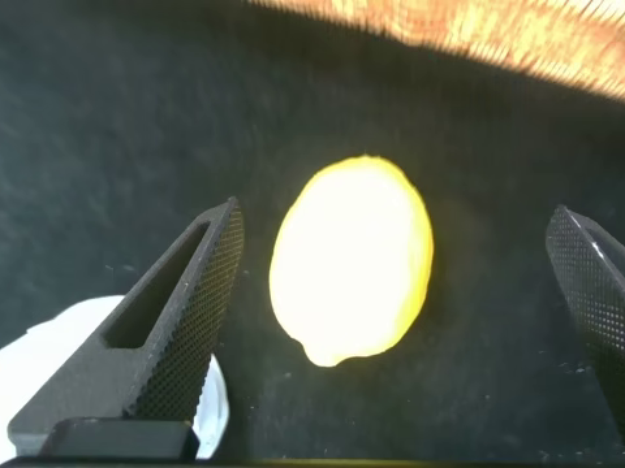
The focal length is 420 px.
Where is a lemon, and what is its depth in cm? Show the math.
Pixel: (350, 260)
Opposite edges: (325, 167), (376, 354)
Span in pixels = √((376 - 325)² + (354 - 167)²) = 194 px
Physical span ≈ 7.8 cm
Depth = focal length · physical span / span in pixels = 420 · 7.8 / 194 = 16.9 cm
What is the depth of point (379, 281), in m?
0.164
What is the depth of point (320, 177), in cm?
17.1
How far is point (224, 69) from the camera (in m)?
0.200
